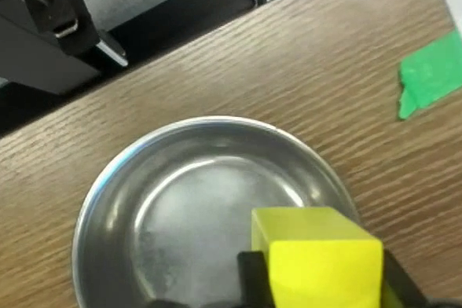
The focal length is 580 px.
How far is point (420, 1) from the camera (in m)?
0.259
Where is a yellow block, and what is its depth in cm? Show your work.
Pixel: (322, 253)
Endpoints: (269, 278), (381, 278)
Apparent span = 381 - 269 = 112 px
Actual span ≈ 3.0 cm
Depth = focal length · actual span / apparent span = 580 · 3.0 / 112 = 15.5 cm
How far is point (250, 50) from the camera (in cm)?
26.6
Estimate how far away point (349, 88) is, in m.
0.266
